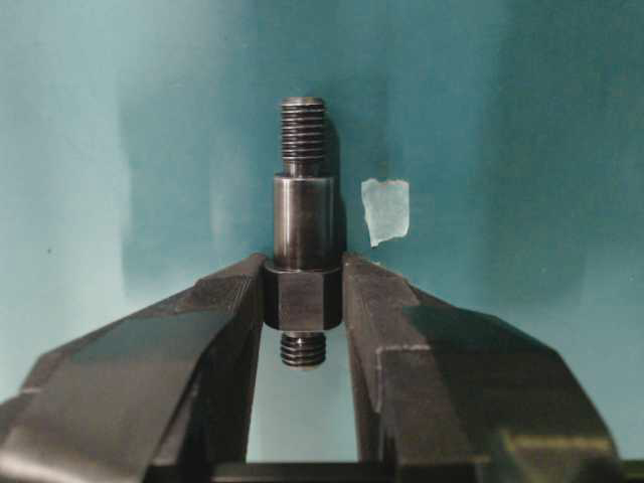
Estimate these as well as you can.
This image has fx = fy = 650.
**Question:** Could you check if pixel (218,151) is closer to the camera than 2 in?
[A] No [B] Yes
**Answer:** A

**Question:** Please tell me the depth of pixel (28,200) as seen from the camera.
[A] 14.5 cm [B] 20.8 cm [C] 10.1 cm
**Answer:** A

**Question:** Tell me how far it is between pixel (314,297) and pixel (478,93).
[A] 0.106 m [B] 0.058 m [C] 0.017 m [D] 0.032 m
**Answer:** B

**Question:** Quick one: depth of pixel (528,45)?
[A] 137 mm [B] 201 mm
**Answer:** A

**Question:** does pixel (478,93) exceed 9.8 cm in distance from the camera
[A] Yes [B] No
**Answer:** A

